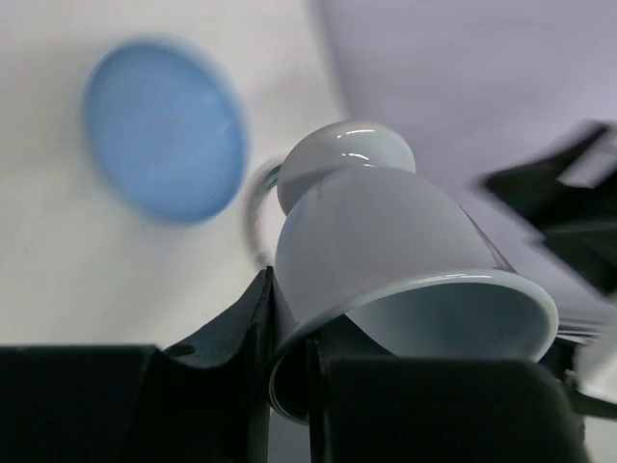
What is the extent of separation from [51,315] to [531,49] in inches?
28.03

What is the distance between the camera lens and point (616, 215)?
252 millimetres

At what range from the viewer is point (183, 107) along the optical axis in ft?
1.50

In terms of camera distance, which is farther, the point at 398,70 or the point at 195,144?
the point at 398,70

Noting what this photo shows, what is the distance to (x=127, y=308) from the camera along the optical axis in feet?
1.30

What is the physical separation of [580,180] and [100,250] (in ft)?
1.44

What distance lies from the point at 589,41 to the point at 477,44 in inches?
5.81

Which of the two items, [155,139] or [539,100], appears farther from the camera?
[539,100]

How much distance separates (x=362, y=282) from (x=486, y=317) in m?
0.07

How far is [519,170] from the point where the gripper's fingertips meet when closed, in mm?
253

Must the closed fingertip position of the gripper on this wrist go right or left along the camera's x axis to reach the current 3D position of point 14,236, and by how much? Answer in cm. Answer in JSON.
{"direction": "left", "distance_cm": 24.7}

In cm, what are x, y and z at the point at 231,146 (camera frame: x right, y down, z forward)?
(-10.0, -11.7, 50.1)

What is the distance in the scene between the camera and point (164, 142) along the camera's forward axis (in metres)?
0.44

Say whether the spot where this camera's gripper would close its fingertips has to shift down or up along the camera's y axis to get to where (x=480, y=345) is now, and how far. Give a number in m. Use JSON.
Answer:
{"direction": "down", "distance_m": 0.024}

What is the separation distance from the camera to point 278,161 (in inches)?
23.62

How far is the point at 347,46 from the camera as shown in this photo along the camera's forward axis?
0.70 metres

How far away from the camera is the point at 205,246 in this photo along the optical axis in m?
0.48

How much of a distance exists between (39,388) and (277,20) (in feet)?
2.28

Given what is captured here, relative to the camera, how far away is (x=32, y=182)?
0.34 m

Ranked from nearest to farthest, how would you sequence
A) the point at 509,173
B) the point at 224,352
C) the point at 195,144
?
the point at 224,352 → the point at 509,173 → the point at 195,144

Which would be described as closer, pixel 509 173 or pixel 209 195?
pixel 509 173

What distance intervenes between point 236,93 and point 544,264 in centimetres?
64.3

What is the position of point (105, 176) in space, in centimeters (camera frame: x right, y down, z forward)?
(-20.6, -5.9, 38.4)

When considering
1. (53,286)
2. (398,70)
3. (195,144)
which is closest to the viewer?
(53,286)

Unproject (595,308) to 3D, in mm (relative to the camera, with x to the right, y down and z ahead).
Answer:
(554, 142, 717)

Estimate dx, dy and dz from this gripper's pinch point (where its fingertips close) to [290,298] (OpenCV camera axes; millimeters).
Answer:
(1, 1, -42)

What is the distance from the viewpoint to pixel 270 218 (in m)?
0.57
